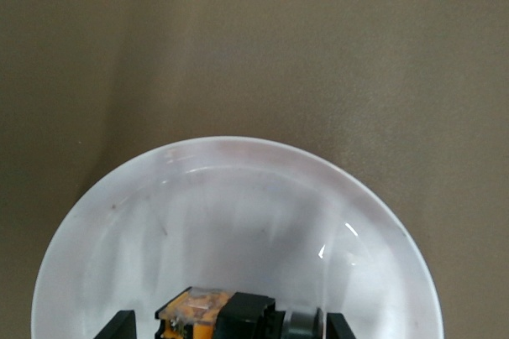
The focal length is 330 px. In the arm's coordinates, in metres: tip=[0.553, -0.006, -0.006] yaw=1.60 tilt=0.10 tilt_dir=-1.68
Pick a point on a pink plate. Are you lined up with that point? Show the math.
Pink plate: at (237, 218)
Going straight down, the gripper lands at: (234, 320)
Gap right in the picture: about 0.003 m
Gap up in the picture: about 0.053 m
Picture right, in the arm's axes = (cos(yaw), sin(yaw)) = (cos(1.60), sin(1.60)) = (-0.029, 1.000)
Picture up, in the arm's axes = (-sin(yaw), cos(yaw)) = (-1.000, -0.029)
Move = gap right * picture right + gap up * picture up = 0.003 * (-0.029, 1.000) + 0.053 * (-1.000, -0.029) = (-0.053, 0.001) m
Goal = tip + move = (0.553, -0.006) + (-0.053, 0.001) = (0.500, -0.005) m
Length of the move = sqrt((-0.053)^2 + 0.001^2) = 0.053 m
Lined up (within 0.02 m)? 0.053 >= 0.02, so no
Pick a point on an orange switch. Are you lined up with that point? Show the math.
Orange switch: at (237, 337)
Going straight down, the gripper lands at: (234, 320)
Gap right in the picture: about 0.007 m
Gap up in the picture: about 0.012 m (as if seen from straight overhead; perspective puts the point's pixel below the landing spot)
Picture right, in the arm's axes = (cos(yaw), sin(yaw)) = (cos(1.60), sin(1.60)) = (-0.029, 1.000)
Picture up, in the arm's axes = (-sin(yaw), cos(yaw)) = (-1.000, -0.029)
Move = gap right * picture right + gap up * picture up = 0.007 * (-0.029, 1.000) + 0.012 * (-1.000, -0.029) = (-0.012, 0.007) m
Goal = tip + move = (0.553, -0.006) + (-0.012, 0.007) = (0.541, 0.001) m
Length of the move = sqrt((-0.012)^2 + 0.007^2) = 0.014 m
Lined up (within 0.02 m)? 0.014 < 0.02, so yes
